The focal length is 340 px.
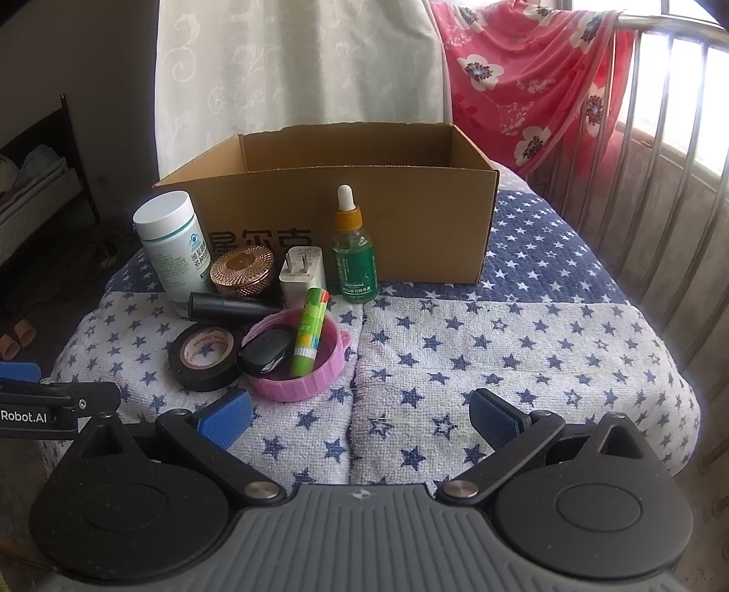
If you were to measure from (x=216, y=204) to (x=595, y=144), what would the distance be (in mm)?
1148

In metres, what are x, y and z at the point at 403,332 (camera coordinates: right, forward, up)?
(0.030, 0.244, -0.016)

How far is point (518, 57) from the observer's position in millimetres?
873

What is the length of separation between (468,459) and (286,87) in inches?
39.14

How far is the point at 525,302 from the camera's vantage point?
26.4 centimetres

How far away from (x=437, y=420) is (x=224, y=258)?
20.2cm

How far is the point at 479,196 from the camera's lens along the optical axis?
0.765ft

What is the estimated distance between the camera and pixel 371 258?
254 mm

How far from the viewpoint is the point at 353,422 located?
19.0 centimetres

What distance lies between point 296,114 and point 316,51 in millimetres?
208

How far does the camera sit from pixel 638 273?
75.2cm

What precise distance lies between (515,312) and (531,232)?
15.9cm

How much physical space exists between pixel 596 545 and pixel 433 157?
432mm

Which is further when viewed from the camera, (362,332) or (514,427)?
(362,332)

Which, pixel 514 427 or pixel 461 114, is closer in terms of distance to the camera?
pixel 514 427

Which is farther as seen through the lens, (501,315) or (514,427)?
(501,315)

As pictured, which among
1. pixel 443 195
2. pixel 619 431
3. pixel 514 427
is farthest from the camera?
pixel 443 195

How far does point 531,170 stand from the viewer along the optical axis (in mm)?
1119

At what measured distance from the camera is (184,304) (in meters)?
0.254

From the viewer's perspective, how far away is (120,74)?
45.54 inches

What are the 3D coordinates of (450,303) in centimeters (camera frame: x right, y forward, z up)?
(7.0, 26.5, 0.6)

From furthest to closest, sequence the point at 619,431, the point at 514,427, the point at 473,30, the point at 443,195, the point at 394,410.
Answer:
the point at 473,30
the point at 443,195
the point at 394,410
the point at 514,427
the point at 619,431

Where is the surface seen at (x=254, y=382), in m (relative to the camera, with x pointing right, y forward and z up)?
(-0.067, 0.199, -0.045)
